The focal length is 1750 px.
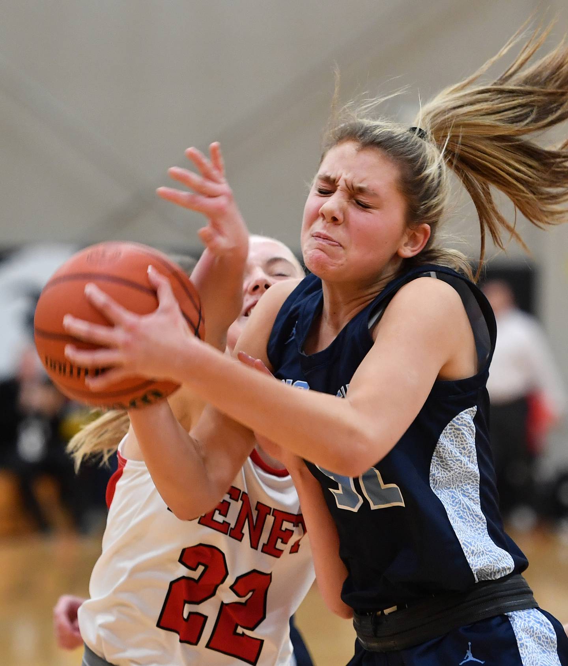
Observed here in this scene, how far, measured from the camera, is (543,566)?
14.6 meters

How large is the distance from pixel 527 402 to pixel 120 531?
13645 mm

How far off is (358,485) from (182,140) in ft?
56.1

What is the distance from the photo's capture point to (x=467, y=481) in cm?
412

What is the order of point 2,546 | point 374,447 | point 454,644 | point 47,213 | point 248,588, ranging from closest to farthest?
point 374,447, point 454,644, point 248,588, point 2,546, point 47,213

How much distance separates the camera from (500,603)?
4051mm

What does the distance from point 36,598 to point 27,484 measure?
483 cm

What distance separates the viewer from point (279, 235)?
20.8 m

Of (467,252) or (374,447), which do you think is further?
(467,252)

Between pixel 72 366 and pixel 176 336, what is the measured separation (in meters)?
0.35

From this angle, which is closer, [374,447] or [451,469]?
[374,447]

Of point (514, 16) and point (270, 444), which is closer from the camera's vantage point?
point (270, 444)

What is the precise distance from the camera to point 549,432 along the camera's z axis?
20.8 meters

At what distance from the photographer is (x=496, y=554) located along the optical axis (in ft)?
13.3

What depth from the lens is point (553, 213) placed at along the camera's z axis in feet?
16.6

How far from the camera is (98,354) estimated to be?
3.24 m

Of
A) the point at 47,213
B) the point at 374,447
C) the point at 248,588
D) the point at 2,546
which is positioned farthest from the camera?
the point at 47,213

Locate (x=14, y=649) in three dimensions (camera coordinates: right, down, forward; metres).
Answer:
(-1.58, 1.86, 10.28)

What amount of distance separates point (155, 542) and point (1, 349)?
13.7 metres

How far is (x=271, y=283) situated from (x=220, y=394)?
100 inches

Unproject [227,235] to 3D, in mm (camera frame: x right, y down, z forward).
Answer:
(-138, -236, 4254)

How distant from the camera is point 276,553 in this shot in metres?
4.98

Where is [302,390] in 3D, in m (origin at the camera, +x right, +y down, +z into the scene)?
(0.04, 0.11, 3.34)
